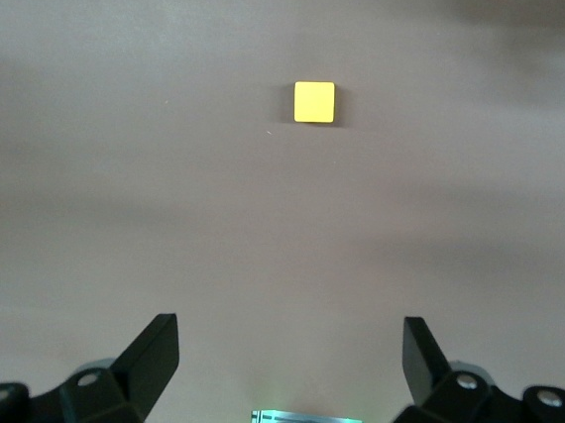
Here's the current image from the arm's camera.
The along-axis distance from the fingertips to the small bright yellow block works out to fourteen inches.
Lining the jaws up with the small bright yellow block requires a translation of zero inches to the right and five inches up.
